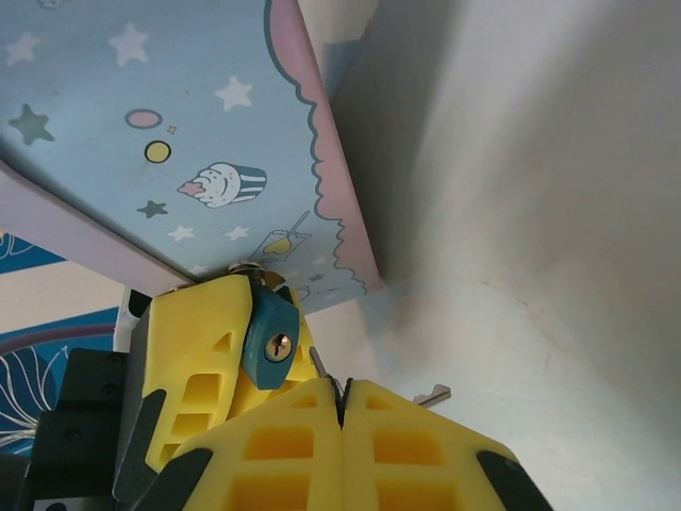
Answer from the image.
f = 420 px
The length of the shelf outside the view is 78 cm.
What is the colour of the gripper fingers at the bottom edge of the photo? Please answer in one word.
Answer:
Yellow
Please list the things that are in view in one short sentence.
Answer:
In view are yellow grippers, a key, a teal padlock, a pastel decorated object and a pale surface.
distance from camera to the key at (431, 397)? I need it in inches. Use a full sentence.
Answer:
Seen from the camera, the key at (431, 397) lies at a depth of 7.3 inches.
In the actual world, the spot at pixel (120, 219) is how far from the key at (431, 397)? I need it in inches. Use a full sentence.
Answer:
The actual distance between the spot at pixel (120, 219) and the key at (431, 397) is close to 5.7 inches.
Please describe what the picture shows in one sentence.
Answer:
Yellow gripper fingers hold a key in the foreground, while another yellow gripper holds a teal lock beside a pastel object decorated with stars and a cupcake.
Compute the depth of the padlock at (272, 340) in camera coordinates. I need it in inches. Use a full sentence.
Answer:
The padlock at (272, 340) sits 4.8 inches from the camera.
Let me know the depth of the spot at pixel (165, 244). I need it in inches. Use a full sentence.
Answer:
In camera coordinates, the spot at pixel (165, 244) has a depth of 4.5 inches.
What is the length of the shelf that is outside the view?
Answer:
The shelf is 78 cm long.
